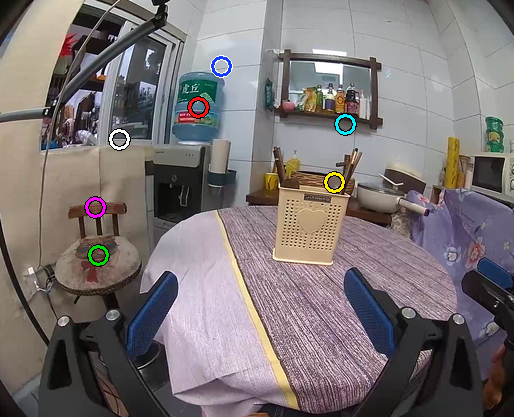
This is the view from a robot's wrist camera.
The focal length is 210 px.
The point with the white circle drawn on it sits 84 cm from the camera.
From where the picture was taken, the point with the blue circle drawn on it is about 106 cm away.
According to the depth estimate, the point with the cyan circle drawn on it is 128 cm from the camera.
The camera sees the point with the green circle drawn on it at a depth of 50 cm.
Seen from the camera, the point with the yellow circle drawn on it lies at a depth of 42 cm.
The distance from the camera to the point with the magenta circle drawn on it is 62 cm.
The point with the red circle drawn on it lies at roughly 93 cm from the camera.
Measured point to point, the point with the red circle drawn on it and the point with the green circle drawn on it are 81 cm apart.
